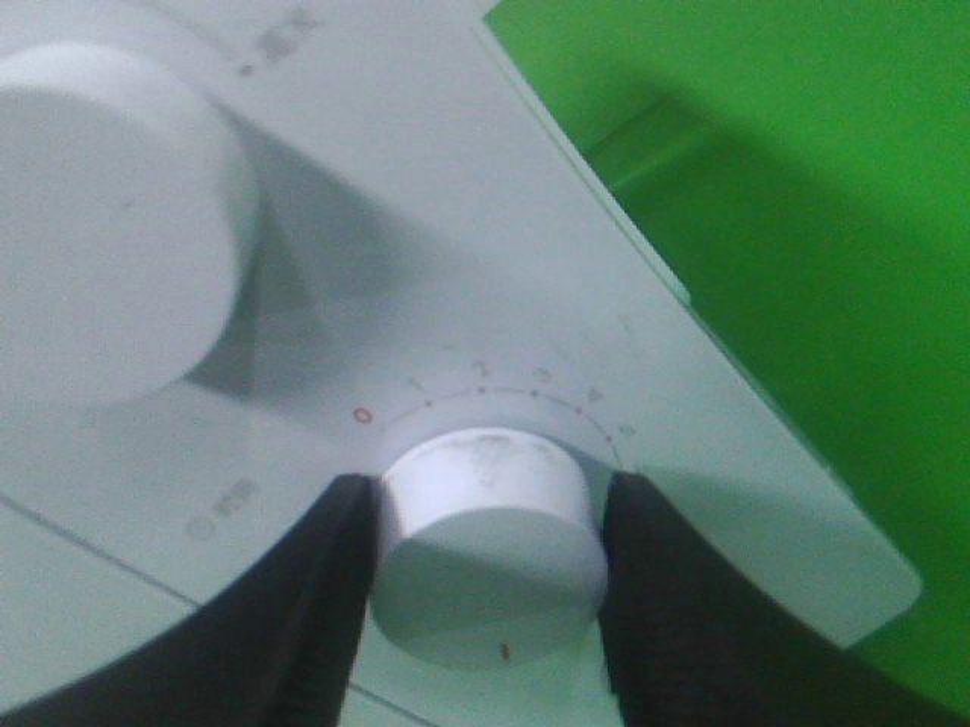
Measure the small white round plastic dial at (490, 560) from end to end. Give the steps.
Physical size ≈ 3.6 cm
Opposite edges: (481, 667), (503, 428)
Size in the image = √((503 − 481)² + (667 − 428)²) = 240 px
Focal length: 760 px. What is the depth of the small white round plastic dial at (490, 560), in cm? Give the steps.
Distance from the camera = focal length × physical size ÷ size in the image = 760 × 3.6 ÷ 240 = 11.4 cm
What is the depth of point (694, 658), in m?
0.08
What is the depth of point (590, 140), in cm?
44.4
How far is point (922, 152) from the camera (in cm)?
26.4
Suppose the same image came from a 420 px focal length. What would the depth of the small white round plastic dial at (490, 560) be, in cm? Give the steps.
Distance from the camera = focal length × physical size ÷ size in the image = 420 × 3.6 ÷ 240 = 6.3 cm
